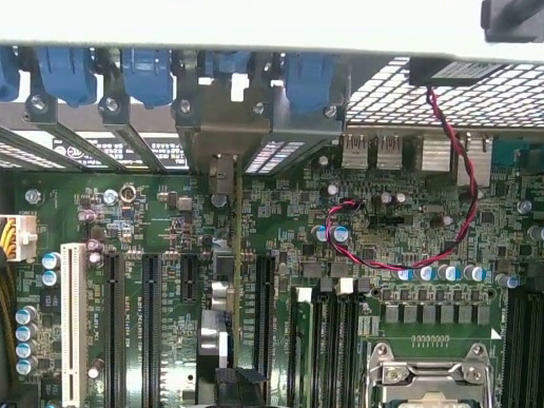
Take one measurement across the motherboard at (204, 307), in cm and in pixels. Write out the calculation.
True size ≈ 27.4 cm
Endpoints: (20, 310), (515, 304)
Size in the image = √((515 - 20)² + (310 - 304)²) = 495 px
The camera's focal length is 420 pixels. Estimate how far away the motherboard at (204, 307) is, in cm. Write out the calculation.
Depth = focal length × true size / size in the image = 420 × 27.4 / 495 = 23.2 cm
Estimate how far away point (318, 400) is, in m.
0.232
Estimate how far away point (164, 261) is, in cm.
22.7
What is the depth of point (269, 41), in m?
0.074
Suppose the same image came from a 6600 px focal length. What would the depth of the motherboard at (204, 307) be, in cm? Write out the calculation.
Depth = focal length × true size / size in the image = 6600 × 27.4 / 495 = 365.3 cm
